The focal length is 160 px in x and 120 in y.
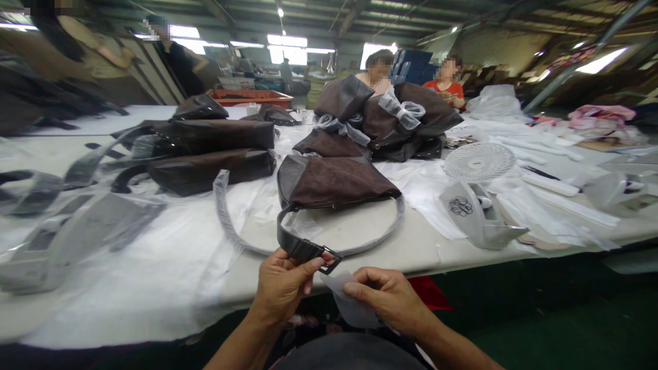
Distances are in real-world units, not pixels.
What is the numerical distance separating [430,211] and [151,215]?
756 millimetres

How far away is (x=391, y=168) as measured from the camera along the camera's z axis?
2.139 ft

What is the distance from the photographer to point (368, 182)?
1.435 ft

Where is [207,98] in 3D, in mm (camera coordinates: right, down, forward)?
(-513, -472, 669)

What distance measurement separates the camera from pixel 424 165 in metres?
0.693

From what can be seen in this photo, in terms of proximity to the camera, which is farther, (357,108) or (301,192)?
(357,108)

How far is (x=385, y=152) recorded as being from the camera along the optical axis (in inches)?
26.35

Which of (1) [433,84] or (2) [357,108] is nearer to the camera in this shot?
(2) [357,108]

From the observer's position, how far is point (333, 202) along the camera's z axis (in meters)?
0.383

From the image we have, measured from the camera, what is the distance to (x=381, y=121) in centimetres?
60.1

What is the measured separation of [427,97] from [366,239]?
0.668 metres

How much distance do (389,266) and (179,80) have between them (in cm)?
345.3

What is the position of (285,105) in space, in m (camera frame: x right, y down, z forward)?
(-0.554, -1.282, 1.989)

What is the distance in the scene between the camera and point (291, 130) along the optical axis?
0.970 metres

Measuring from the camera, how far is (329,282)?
233 millimetres

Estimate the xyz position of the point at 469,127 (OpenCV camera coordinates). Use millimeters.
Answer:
(738, -391, 846)

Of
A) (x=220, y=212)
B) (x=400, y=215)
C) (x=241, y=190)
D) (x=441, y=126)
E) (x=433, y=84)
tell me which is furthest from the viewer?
(x=433, y=84)

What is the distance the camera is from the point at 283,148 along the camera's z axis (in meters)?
0.720

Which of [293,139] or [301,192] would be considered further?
[293,139]

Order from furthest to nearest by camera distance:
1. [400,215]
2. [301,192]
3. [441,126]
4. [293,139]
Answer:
[293,139], [441,126], [400,215], [301,192]

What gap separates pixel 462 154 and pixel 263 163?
2.083 ft

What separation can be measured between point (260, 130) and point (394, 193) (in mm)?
514

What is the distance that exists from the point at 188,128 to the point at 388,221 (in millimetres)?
636
